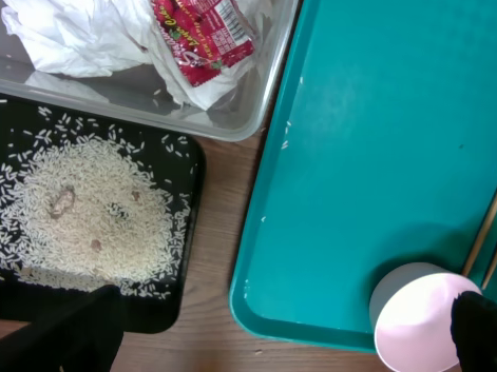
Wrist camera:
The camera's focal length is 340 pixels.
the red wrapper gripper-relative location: Left 6.3 cm, up 6.3 cm, forward 21.4 cm.
